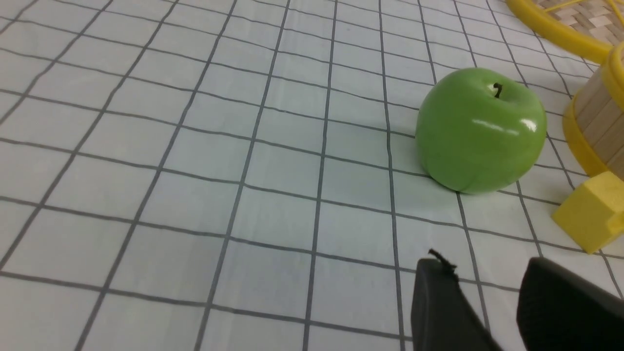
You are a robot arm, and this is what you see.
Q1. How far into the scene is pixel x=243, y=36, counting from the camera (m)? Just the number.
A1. 0.384

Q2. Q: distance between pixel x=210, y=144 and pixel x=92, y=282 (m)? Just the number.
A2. 0.112

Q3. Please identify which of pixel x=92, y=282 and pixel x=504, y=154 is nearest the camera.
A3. pixel x=92, y=282

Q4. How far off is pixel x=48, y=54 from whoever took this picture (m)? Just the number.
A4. 0.314

